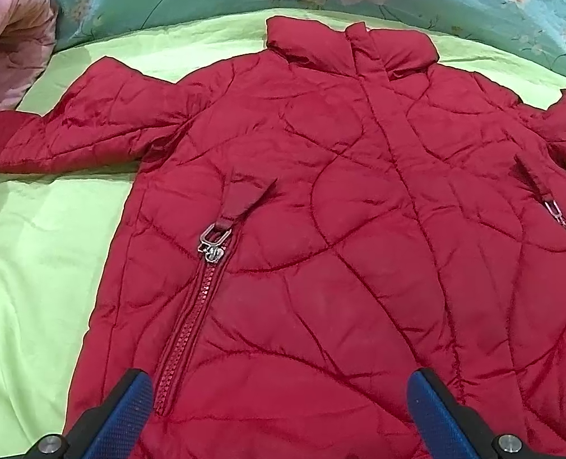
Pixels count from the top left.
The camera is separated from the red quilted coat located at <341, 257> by 9.2 inches.
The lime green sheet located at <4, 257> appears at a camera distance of 10.4 inches.
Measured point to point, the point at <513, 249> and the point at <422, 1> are 19.6 inches apart.
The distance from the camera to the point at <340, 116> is 13.7 inches.
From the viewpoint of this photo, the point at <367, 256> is 9.2 inches away.
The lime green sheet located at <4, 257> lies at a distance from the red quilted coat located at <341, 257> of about 12.6 inches.
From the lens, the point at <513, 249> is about 9.1 inches away.
